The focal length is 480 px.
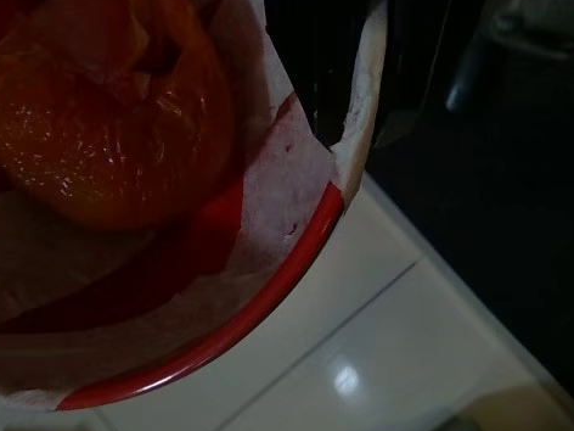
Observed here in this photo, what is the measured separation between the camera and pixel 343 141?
80mm

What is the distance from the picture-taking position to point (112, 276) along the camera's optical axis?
7.17 inches

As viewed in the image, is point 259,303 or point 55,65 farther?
point 55,65

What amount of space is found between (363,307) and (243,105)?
1.857 feet

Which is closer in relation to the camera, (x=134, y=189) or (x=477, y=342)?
(x=134, y=189)

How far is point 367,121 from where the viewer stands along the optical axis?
77mm

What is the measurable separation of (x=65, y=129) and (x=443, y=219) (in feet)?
1.898

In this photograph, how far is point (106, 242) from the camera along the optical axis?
0.611ft

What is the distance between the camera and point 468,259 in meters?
0.651

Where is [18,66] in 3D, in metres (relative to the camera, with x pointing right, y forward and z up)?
(-0.083, 0.152, 0.046)

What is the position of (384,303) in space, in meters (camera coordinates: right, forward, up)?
(0.141, 0.689, -0.126)

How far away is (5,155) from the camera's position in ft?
0.508

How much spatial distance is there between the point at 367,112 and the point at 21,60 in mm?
127

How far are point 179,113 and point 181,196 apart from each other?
0.092 feet

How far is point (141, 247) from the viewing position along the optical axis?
18.6 centimetres

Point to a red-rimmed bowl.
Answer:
(234, 314)

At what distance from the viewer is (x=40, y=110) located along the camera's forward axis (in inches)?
5.84

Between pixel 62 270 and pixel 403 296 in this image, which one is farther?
pixel 403 296
